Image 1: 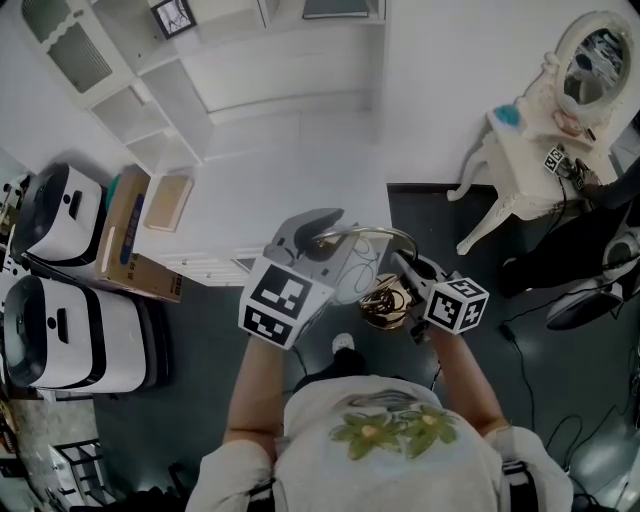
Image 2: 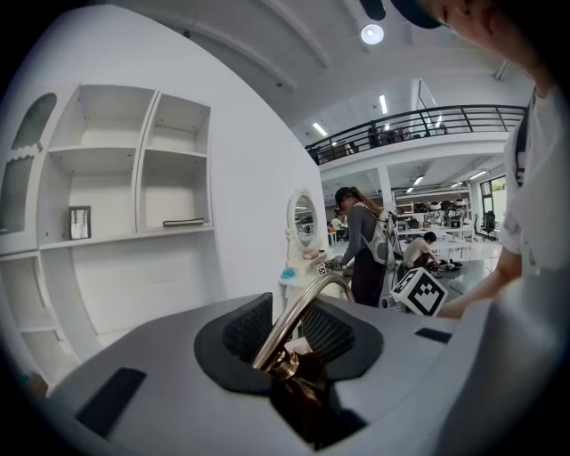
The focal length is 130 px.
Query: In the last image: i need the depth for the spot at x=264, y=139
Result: I'd say 1.15 metres.
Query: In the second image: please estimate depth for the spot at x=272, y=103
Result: Estimated at 3.17 metres.
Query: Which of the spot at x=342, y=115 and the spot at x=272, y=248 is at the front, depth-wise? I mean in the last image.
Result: The closer one is the spot at x=272, y=248.
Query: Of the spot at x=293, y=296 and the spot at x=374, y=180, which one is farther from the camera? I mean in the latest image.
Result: I think the spot at x=374, y=180.
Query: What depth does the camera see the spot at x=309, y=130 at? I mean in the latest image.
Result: About 4.01 metres from the camera.
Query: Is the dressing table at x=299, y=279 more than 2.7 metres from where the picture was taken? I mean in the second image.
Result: no
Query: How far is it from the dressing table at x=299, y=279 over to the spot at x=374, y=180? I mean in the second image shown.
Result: Best guess: 4.15 metres.
